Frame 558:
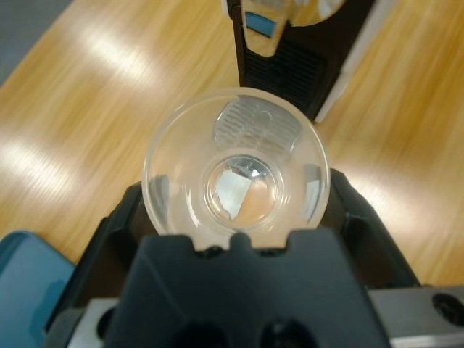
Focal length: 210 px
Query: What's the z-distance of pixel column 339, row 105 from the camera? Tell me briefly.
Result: Around 264 mm.
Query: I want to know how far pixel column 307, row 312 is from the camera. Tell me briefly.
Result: Close to 41 mm.
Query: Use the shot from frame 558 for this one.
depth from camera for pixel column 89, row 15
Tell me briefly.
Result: Its depth is about 322 mm.
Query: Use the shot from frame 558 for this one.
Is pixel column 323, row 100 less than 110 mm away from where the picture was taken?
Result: Nope.
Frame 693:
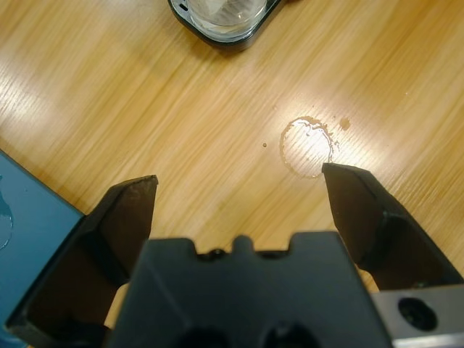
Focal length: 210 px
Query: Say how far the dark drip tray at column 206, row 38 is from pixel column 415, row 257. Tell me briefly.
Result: I get 201 mm.
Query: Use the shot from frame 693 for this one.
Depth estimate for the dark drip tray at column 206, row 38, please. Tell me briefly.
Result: I'd say 179 mm.
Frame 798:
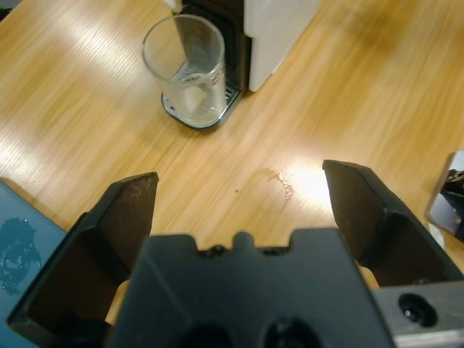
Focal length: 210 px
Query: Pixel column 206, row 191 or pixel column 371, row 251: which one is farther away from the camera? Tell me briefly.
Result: Pixel column 206, row 191 lies farther out.
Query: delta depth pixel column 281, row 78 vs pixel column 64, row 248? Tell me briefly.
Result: Approximately 246 mm.
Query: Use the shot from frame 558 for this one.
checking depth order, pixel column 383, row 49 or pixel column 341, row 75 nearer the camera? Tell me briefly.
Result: Closer: pixel column 341, row 75
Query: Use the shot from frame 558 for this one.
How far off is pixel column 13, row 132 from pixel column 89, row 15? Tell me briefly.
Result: They're about 209 mm apart.
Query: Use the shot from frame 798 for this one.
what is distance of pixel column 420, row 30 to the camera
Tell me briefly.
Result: 330 mm from the camera.
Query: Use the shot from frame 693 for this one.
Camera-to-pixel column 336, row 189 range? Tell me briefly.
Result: Depth: 107 mm.
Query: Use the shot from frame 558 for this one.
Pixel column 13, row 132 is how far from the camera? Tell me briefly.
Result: About 294 mm from the camera.
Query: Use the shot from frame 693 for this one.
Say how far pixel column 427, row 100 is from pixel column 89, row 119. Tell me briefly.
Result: They're about 331 mm apart.
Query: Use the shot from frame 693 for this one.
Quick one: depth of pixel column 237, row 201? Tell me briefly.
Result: It's roughly 212 mm from the lens.
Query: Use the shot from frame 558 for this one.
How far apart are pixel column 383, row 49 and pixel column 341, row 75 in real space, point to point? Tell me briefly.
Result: Approximately 178 mm.
